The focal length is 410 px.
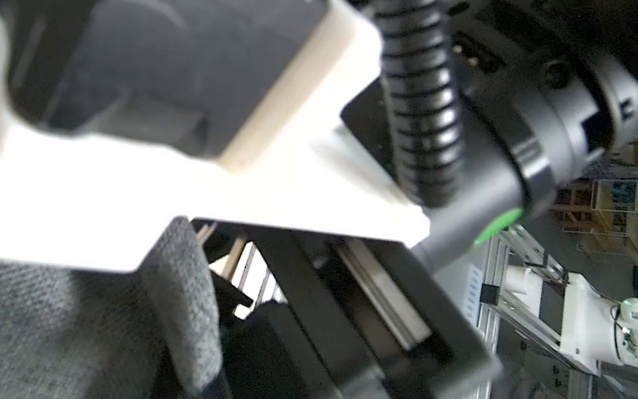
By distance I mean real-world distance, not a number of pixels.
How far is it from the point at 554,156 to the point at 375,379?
0.232 ft

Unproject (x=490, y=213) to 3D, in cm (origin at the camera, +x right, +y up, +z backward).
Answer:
(4.2, -0.2, -12.9)

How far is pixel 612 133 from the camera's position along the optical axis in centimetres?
13.4

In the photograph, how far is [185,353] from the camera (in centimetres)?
8.6

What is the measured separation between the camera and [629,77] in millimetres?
130

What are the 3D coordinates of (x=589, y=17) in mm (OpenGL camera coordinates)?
(67, 46, -127)

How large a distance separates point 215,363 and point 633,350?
1.068 m

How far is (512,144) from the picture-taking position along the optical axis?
12.3 cm

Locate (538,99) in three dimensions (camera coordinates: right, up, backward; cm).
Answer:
(5.3, 2.5, -12.5)

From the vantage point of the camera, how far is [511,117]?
12.3 centimetres

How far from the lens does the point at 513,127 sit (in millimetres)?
123

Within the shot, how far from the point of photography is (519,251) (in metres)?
0.894

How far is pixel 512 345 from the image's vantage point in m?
0.917

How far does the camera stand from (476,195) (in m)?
0.124
